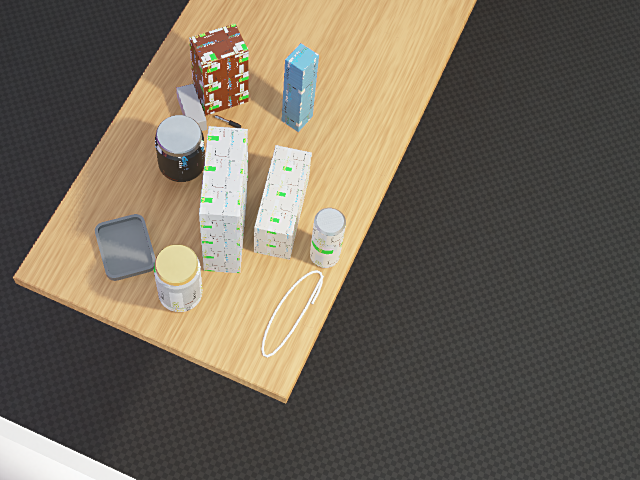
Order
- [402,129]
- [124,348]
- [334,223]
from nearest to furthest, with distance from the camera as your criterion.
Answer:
[334,223] < [402,129] < [124,348]

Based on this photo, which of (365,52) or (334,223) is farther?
(365,52)

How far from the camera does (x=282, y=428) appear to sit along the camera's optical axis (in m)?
2.33

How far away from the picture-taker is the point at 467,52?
282.5cm

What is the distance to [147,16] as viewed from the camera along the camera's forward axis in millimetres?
2810

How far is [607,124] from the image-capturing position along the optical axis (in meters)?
2.75

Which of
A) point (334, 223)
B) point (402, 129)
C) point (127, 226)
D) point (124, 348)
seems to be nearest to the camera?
point (334, 223)

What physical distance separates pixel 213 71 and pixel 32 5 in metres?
1.16

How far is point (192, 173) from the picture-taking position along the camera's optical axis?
1.88m

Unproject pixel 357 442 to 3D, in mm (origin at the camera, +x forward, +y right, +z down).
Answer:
(2331, 83, 450)

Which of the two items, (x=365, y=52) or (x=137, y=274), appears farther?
(x=365, y=52)

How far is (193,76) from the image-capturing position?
6.343 ft

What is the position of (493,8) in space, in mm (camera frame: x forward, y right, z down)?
(2897, 479, -639)

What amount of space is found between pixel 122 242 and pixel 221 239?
223mm

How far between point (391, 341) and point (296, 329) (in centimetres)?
69.4

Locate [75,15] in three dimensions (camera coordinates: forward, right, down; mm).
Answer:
(2796, -652, -598)

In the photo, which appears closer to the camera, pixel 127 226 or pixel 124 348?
pixel 127 226

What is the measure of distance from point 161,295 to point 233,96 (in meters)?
0.42

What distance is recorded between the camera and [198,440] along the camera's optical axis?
90.94 inches

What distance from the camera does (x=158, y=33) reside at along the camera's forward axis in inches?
109.74

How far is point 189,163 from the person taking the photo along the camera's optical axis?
6.035 feet

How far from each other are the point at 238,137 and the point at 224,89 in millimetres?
246

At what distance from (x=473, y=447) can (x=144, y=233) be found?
94.8 cm
